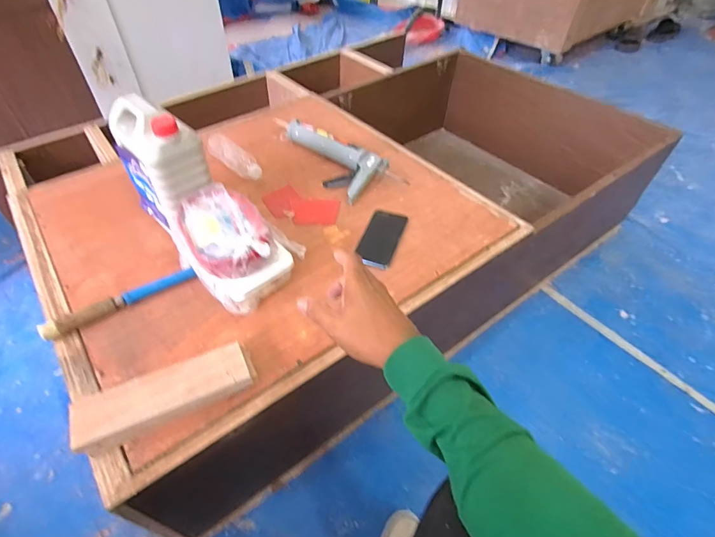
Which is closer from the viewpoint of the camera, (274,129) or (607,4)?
(274,129)

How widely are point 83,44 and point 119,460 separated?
1.49 metres

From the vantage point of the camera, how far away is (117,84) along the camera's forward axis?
147.7 cm

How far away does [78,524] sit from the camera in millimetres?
711

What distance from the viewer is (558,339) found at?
1045 mm

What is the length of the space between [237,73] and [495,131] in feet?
3.89

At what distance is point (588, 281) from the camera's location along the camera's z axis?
46.86 inches

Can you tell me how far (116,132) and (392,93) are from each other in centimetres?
101.5

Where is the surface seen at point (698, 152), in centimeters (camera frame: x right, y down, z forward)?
(129.0, -43.7, 163.5)

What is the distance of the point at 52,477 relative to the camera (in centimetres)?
75.4

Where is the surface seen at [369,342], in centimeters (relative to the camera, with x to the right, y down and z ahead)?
(1.1, 7.6, 39.9)

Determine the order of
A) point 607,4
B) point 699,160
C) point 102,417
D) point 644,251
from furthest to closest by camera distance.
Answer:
point 607,4 → point 699,160 → point 644,251 → point 102,417

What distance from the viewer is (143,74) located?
5.058 feet

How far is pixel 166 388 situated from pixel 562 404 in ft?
2.83

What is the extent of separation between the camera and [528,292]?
113.5 cm

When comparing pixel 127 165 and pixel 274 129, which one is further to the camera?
pixel 274 129

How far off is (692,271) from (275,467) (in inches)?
51.09

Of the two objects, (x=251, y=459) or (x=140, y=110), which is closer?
(x=140, y=110)

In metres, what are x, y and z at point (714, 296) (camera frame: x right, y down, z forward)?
(0.982, 0.083, 1.169)

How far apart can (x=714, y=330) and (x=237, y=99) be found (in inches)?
58.86

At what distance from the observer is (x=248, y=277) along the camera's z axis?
637 mm

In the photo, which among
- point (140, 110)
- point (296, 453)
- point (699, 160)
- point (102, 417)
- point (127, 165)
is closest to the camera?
point (102, 417)

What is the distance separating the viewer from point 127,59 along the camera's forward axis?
1.48m
